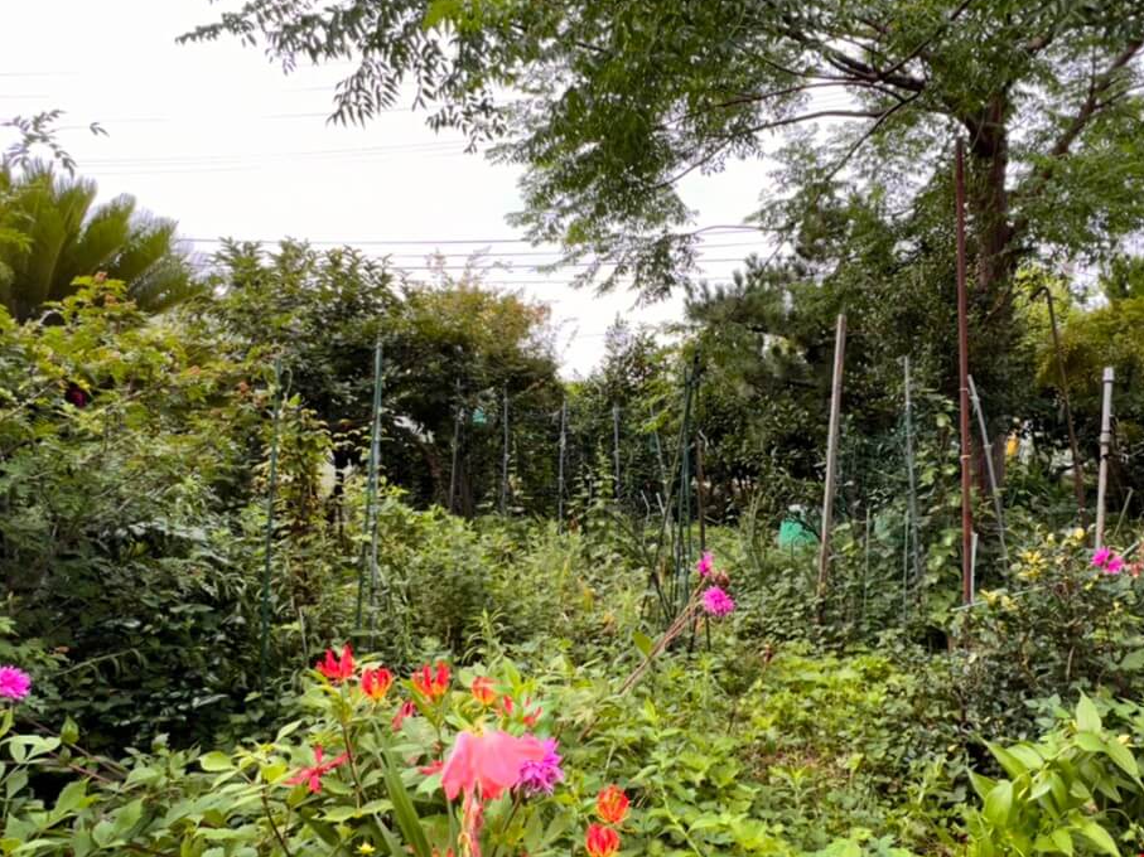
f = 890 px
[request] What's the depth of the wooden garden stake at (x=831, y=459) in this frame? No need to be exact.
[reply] About 4.9 m from the camera.
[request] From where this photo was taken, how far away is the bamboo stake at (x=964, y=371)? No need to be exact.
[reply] The depth is 4.0 m.
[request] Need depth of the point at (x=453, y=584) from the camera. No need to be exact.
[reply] I'd estimate 4.1 m.
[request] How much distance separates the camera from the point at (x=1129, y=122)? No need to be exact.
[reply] Looks like 5.6 m.
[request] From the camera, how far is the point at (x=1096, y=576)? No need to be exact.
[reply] It's roughly 3.0 m from the lens.
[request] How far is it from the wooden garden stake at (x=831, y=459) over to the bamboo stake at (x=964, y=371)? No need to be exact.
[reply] Somewhere around 1.0 m.
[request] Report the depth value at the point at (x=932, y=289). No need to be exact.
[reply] The depth is 5.7 m.
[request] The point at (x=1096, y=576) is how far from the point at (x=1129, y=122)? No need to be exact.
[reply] About 4.0 m, straight-line.
